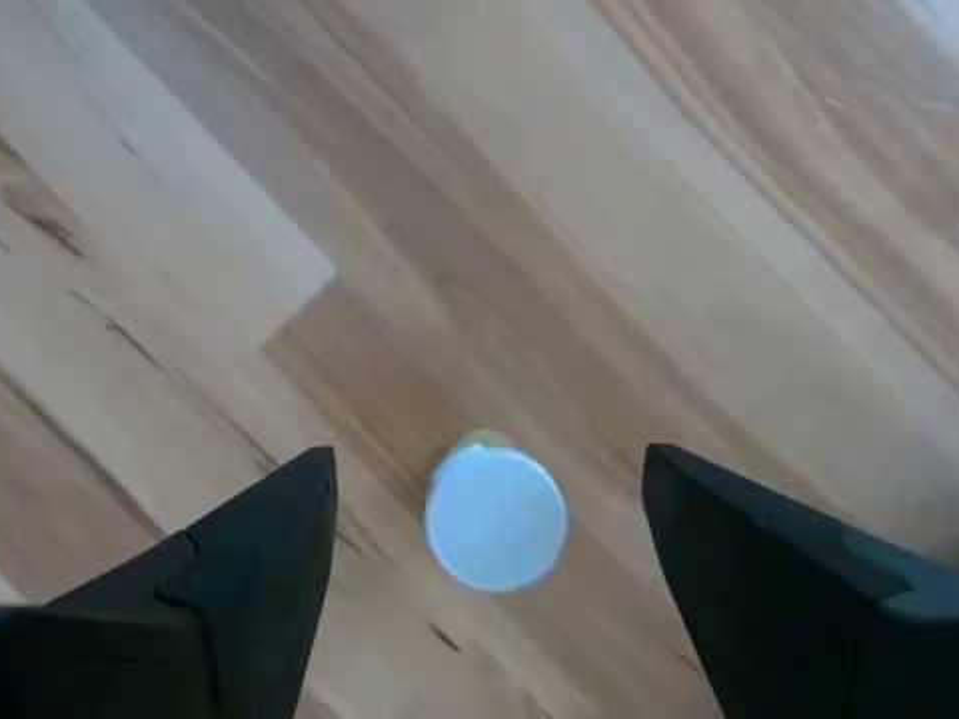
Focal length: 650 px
Operator: how should the end effector move to reach the white cap, relative to itself
Robot: left: 0.0 centimeters, then down: 1.1 centimeters, then forward: 0.6 centimeters
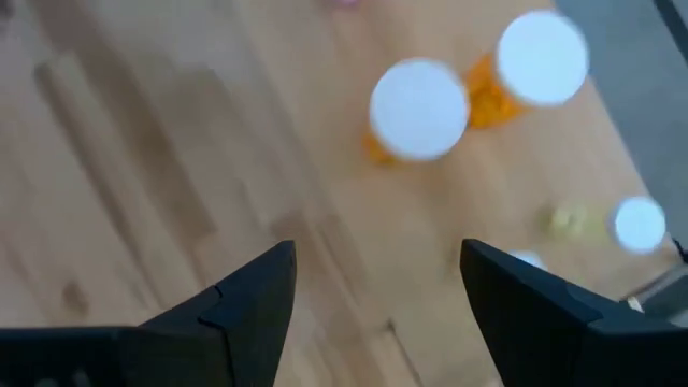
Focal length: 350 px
Operator: how should the end effector move to reach the white cap seen at column 419, row 100, relative to itself
Robot: right: 2.1 centimeters, then up: 4.1 centimeters, then forward: 6.7 centimeters
